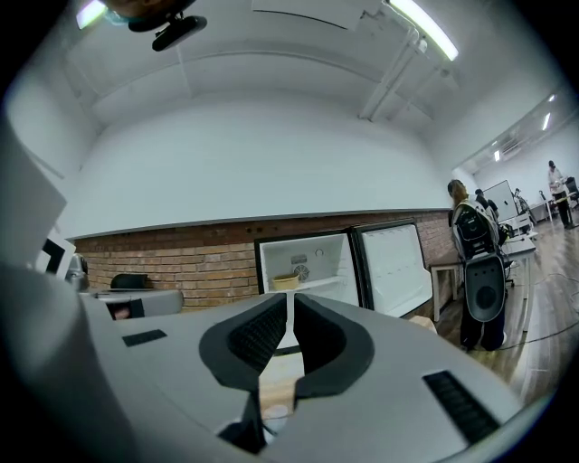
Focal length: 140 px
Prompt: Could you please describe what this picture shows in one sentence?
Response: A wide, fisheye view past a gripper's dark fingers shows an indoor workspace with an open small white fridge holding a yellow container, and people and desks off to the right.

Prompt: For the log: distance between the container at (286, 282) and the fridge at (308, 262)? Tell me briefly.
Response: A string stretched from the container at (286, 282) to the fridge at (308, 262) would measure 0.229m.

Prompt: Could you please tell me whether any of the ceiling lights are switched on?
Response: Yes, there are ceiling lights switched on.

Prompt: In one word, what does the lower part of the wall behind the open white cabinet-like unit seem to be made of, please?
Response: Brick

